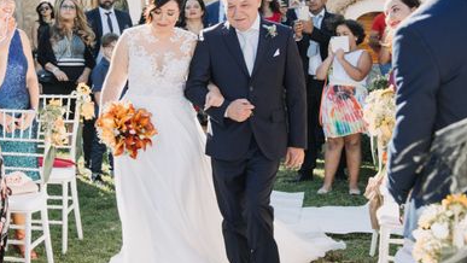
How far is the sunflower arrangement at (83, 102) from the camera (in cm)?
731.2
